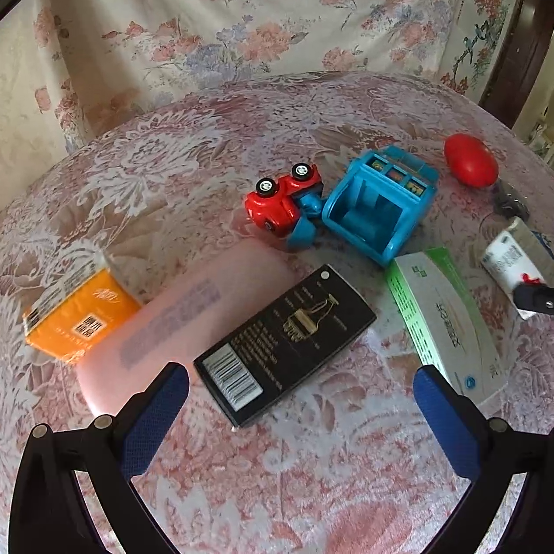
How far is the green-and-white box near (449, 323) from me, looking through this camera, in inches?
Around 5.6 inches.
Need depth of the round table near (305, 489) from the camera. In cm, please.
Around 11.4 centimetres.
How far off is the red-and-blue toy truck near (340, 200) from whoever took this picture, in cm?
Around 16.3 centimetres.
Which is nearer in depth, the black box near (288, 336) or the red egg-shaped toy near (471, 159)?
The black box.
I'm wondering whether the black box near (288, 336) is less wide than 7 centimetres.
Yes.
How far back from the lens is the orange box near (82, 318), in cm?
Around 11.7 centimetres.
